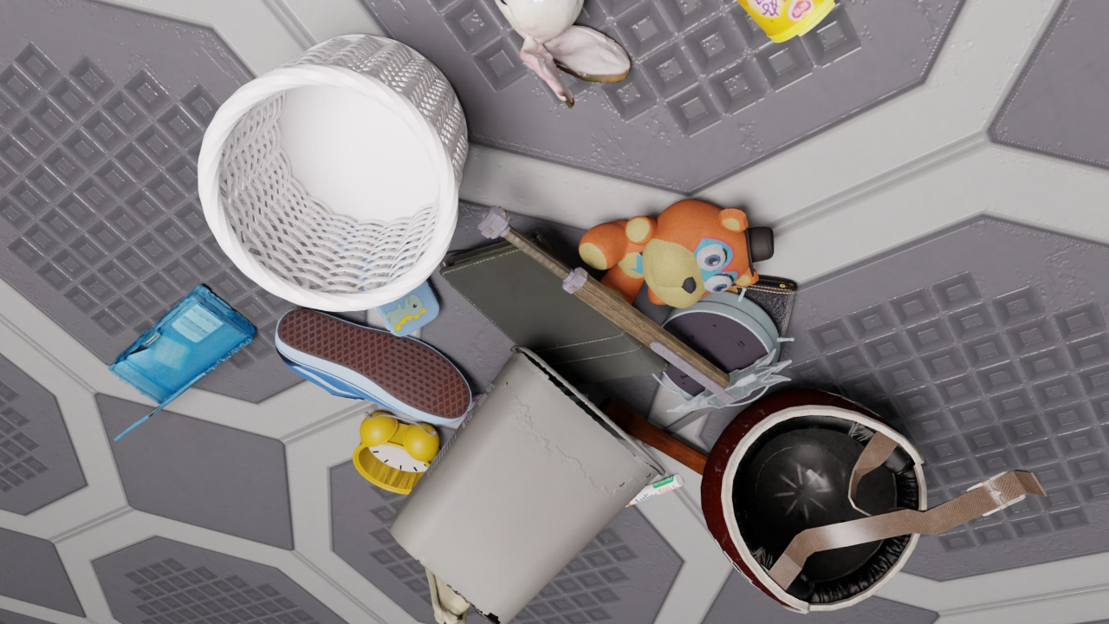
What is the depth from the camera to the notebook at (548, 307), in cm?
82.9
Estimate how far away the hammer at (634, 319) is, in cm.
74.3
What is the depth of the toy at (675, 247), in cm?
75.2
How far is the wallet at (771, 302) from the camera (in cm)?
82.9
